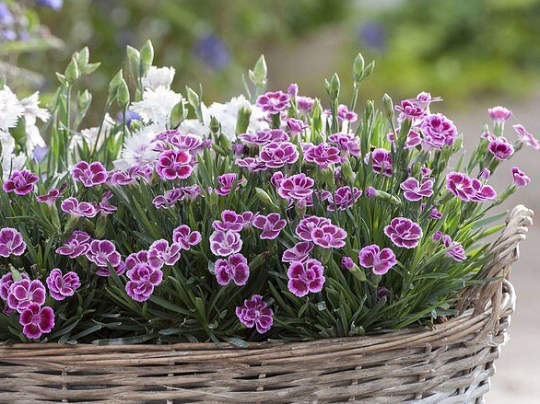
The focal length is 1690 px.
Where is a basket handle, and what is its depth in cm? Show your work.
Position in the image: (499, 267)
Edge pixels: (480, 311), (523, 205)
Apparent size = sqrt((523 - 480)**2 + (311 - 205)**2) = 114 px
True size ~ 7.3 cm
Depth = focal length * true size / apparent size = 1690 * 7.3 / 114 = 108.2 cm
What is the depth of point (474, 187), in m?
1.050
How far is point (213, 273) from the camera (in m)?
1.073
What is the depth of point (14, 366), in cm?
106.7
